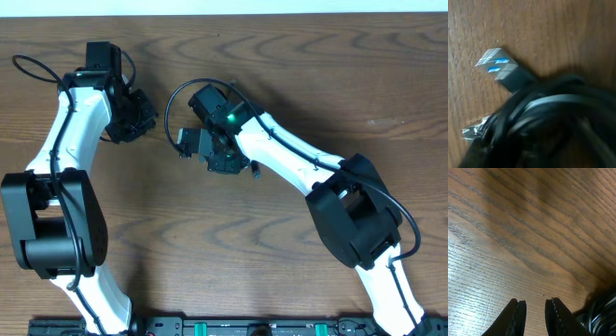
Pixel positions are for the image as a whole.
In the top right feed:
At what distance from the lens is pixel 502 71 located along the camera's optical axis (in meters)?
0.10

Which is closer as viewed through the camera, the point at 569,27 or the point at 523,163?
the point at 523,163

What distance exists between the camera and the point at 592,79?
0.12 metres

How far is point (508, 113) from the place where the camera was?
0.326 feet

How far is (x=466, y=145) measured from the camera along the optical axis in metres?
0.11

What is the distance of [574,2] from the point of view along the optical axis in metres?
0.10

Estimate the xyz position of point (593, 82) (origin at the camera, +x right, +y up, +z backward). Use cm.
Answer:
(3.5, 0.1, -12.0)

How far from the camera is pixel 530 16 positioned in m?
0.10

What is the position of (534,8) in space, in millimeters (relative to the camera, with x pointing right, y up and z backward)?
(1, 39, -100)

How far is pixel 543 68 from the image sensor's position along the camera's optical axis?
10.9cm

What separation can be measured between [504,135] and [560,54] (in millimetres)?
53

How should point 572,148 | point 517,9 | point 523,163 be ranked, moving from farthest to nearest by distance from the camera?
point 572,148, point 517,9, point 523,163

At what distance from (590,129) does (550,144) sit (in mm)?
23

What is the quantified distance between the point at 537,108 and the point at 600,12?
0.06 metres

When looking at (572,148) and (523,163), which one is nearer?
(523,163)

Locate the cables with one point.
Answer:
[572, 121]

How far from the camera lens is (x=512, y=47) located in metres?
0.10
